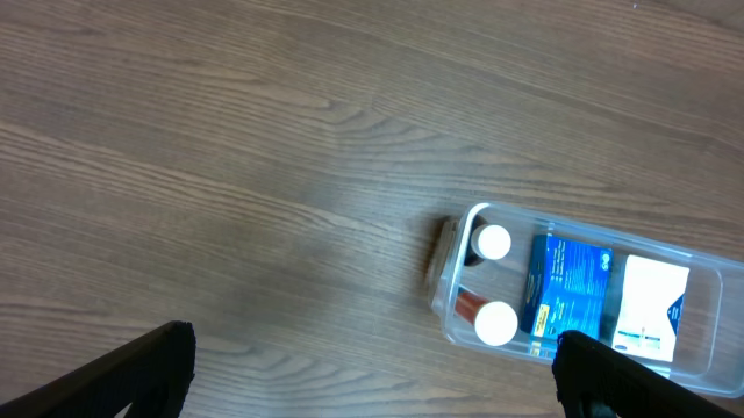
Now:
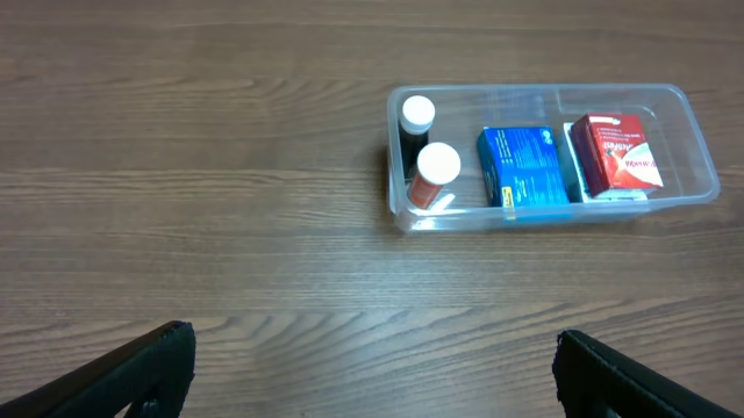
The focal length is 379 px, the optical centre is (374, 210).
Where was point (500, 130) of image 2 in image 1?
[562, 241]
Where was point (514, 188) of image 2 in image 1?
[552, 308]
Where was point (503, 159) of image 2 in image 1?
[554, 276]
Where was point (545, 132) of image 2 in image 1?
[605, 256]
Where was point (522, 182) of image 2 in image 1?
[562, 305]
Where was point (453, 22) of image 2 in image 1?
[561, 87]
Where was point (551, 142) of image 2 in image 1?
[607, 267]
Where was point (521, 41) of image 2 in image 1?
[623, 130]
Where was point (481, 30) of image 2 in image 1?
[586, 105]
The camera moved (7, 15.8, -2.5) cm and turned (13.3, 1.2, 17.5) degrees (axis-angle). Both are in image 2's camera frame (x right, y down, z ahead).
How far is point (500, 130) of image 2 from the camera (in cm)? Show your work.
Match in image 1: (562, 241)
Lens distortion: small
Without the rotation = (562, 241) rotated by (-13.3, -1.2, -17.5) degrees = (572, 271)
Parallax in y = 271 - 130 = 141 px
Pixels from centre = 271 - 210 = 61 px
Depth = (focal length * move down - pixels from centre * move ahead) / parallax = (379 * 15.8 - 61 * (-2.5)) / 141 = (5988.2 - (-152.5)) / 141 = 6140.7 / 141 = 43.6 cm
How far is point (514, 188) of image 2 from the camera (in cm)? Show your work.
Match in image 1: (552, 308)
Lens distortion: small
Without the rotation = (552, 308) rotated by (-13.3, -1.2, -17.5) degrees = (591, 343)
Parallax in y = 343 - 188 = 155 px
Pixels from centre = 343 - 210 = 133 px
Depth = (focal length * move down - pixels from centre * move ahead) / parallax = (379 * 15.8 - 133 * (-2.5)) / 155 = (5988.2 - (-332.5)) / 155 = 6320.7 / 155 = 40.8 cm
